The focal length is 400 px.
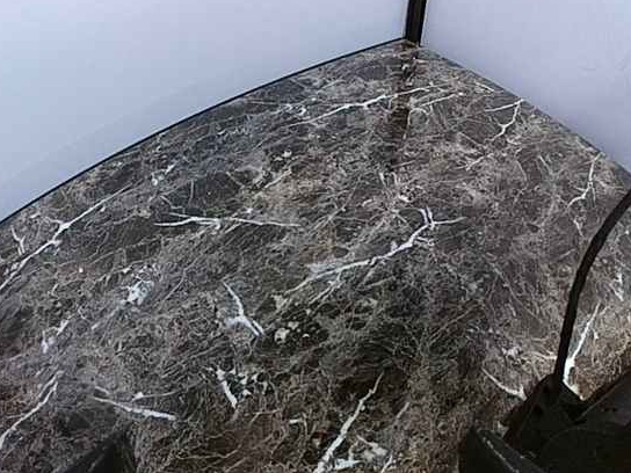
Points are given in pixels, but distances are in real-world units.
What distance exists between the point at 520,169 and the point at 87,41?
617 mm

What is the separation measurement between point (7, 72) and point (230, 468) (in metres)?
0.516

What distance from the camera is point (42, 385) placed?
309 mm

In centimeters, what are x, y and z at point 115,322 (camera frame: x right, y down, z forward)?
(-20.1, 8.7, 35.9)

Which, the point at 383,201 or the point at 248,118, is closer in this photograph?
the point at 383,201

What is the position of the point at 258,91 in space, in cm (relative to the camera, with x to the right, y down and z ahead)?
(-9.3, -24.2, 62.7)

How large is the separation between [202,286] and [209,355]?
76 millimetres

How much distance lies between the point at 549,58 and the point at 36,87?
85.2cm

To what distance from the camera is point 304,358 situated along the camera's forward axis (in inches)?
13.50

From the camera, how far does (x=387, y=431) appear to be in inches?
11.86

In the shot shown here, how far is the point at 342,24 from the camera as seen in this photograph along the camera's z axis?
0.697 meters

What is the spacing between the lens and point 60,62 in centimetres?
41.0

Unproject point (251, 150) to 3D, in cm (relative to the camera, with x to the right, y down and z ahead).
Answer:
(-8.6, -11.7, 52.5)

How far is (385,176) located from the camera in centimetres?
49.5

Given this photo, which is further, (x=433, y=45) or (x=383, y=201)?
(x=433, y=45)

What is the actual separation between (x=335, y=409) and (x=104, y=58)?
20.19 inches

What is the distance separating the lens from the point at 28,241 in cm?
42.3

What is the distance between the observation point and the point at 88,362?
1.081 ft

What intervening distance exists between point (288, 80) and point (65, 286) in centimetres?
48.1

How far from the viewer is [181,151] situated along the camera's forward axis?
0.527 metres

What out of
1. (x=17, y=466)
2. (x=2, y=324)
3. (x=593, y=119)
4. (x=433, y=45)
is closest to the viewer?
(x=17, y=466)

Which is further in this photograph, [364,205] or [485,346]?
[364,205]

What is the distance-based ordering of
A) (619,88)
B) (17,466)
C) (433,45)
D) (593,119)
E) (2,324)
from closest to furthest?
(17,466) < (2,324) < (619,88) < (593,119) < (433,45)
